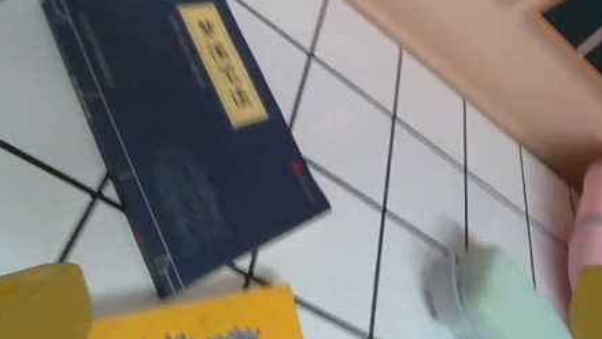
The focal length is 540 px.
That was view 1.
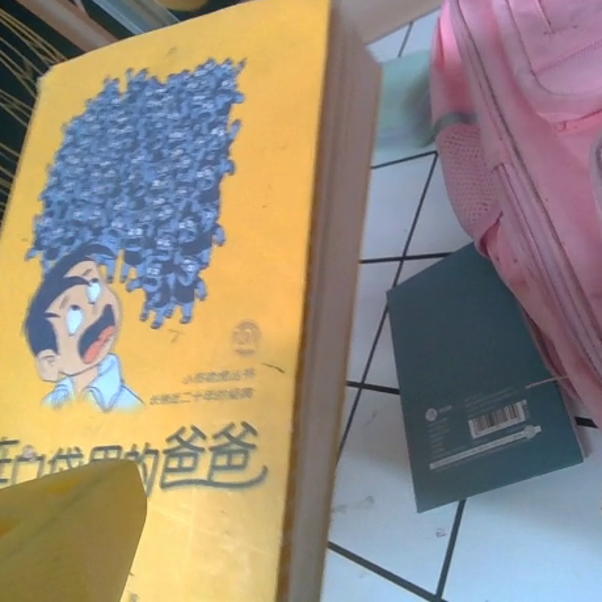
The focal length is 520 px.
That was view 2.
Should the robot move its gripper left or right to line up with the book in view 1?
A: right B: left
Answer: B: left
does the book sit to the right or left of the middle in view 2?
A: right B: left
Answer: B: left
